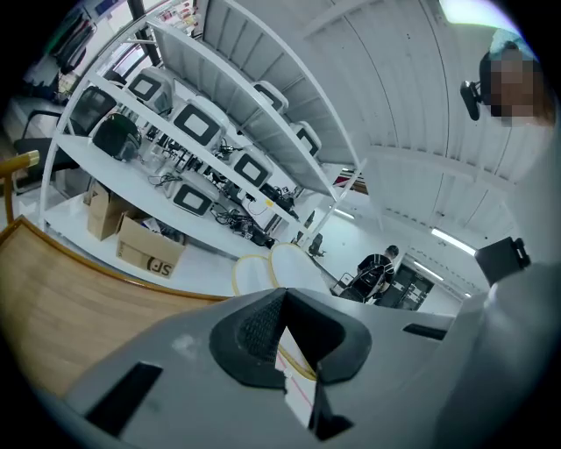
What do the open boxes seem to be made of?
They seem to be made of brown cardboard.
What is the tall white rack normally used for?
It is normally used for storing things on its shelves.
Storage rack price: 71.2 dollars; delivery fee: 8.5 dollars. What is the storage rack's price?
The storage rack's price is 71.2 dollars.
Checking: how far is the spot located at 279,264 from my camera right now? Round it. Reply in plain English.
25cm.
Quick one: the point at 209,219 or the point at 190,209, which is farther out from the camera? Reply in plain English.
The point at 209,219.
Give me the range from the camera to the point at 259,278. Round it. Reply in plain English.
24cm from the camera.
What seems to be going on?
A gripper seems to be being held or moved around a room with storage shelves, but no clear task is visible.
